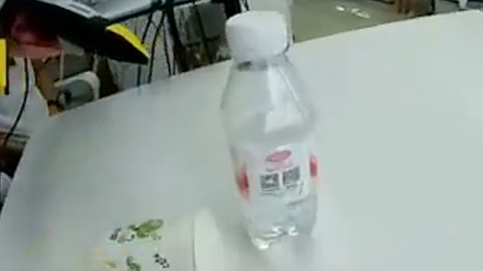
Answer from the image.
Q1. If you read the image row by row starting at the bottom edge, which of the cap at pixel 258,31 or the paper cup at pixel 172,261 comes up first?
Options: the cap | the paper cup
A1. the paper cup

Q2. Would the bottle at pixel 267,114 have to shift right in the image to move horizontally toward the paper cup at pixel 172,261?
Options: yes | no
A2. no

Q3. A caption banner slides in from one edge of the photo. From which edge, bottom or top, must it come to cover the cap at pixel 258,31 before the bottle at pixel 267,114?
Options: top | bottom
A3. top

Q4. If the cap at pixel 258,31 were turned to face the paper cup at pixel 172,261, would it be facing to the left or right in the photo?
Options: left | right
A4. left

